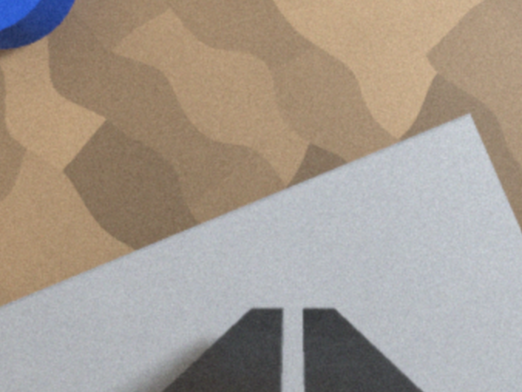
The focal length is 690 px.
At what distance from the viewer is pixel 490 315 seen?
0.17m

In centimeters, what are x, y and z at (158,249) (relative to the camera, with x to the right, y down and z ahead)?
(-2.7, 1.4, 18.3)

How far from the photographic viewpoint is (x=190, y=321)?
182 millimetres

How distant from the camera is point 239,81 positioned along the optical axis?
0.23m

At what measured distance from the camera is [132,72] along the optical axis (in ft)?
0.77

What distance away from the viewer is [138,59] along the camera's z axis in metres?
0.24

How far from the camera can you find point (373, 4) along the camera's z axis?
0.23 m

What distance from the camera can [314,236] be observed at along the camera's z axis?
0.587ft

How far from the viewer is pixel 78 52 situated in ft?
0.78

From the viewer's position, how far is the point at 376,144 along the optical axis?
228mm
